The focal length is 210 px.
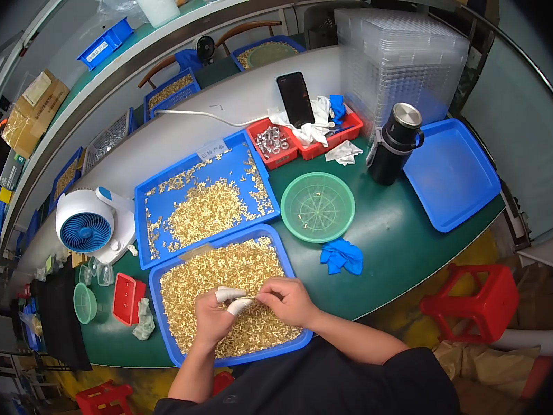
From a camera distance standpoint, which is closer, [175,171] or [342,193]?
[342,193]

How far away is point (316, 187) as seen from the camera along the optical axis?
1.733 feet

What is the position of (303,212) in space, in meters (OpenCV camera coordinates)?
(0.067, 0.012, 0.517)

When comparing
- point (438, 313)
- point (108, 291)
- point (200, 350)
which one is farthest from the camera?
point (438, 313)

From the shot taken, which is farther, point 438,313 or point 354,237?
point 438,313

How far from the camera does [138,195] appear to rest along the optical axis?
1.942 feet

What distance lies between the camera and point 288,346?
0.383m

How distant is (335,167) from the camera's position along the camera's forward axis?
1.830 feet

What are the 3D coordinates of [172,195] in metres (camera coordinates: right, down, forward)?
(-0.320, -0.039, 0.600)

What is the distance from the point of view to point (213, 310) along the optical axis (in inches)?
12.48

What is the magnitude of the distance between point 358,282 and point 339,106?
460 millimetres

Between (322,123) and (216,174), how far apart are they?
1.107ft

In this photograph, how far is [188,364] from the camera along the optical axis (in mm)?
298

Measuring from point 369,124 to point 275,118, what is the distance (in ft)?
0.849

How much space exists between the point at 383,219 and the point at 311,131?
28.7 cm

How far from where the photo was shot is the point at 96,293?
0.528m

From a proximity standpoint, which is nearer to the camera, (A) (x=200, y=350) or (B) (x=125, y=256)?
(A) (x=200, y=350)

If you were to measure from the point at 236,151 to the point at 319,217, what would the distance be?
312 millimetres

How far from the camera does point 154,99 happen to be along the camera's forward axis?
827 mm

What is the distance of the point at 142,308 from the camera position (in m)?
0.446

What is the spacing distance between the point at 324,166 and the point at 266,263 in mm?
295

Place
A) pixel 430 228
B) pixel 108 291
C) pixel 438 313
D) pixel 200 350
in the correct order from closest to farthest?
pixel 200 350 < pixel 430 228 < pixel 108 291 < pixel 438 313

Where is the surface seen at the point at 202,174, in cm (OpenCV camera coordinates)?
(-22.2, -10.0, 60.8)
